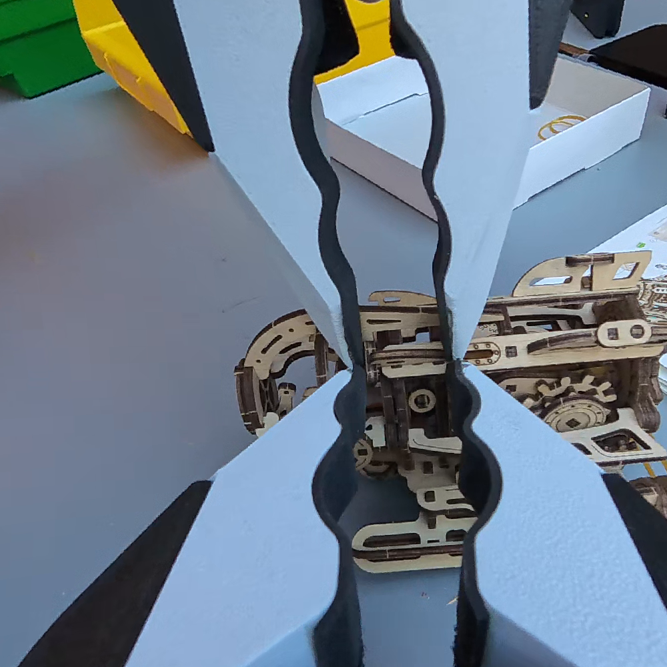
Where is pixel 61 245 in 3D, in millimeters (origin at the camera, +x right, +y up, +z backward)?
(-174, 53, -401)

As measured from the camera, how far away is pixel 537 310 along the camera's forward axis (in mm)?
161

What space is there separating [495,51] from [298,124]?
0.145 feet

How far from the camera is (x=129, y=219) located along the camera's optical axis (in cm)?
41.1

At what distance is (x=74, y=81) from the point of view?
661 millimetres

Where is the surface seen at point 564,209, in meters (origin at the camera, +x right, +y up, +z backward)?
(0.144, 0.075, -0.328)

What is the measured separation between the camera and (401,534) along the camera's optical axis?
0.575ft

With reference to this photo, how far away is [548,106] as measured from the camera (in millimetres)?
430

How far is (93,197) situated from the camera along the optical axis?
1.460ft

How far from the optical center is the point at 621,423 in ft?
0.48

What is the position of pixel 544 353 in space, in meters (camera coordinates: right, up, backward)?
(0.061, -0.006, -0.148)

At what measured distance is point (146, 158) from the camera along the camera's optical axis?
1.575 feet

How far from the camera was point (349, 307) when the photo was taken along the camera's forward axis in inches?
5.62
